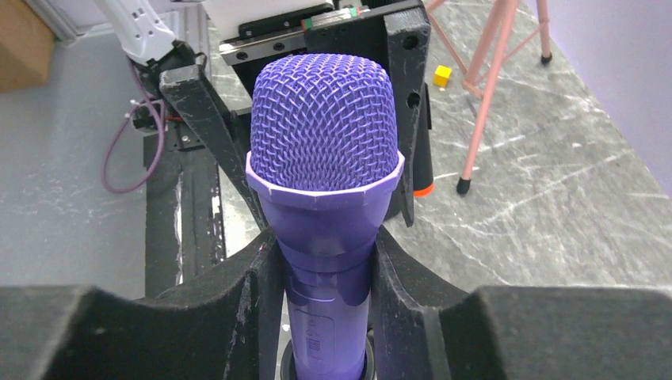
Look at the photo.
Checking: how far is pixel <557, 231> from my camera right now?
about 20.7 inches
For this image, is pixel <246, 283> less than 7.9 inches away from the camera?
yes
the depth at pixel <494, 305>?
about 1.4 inches
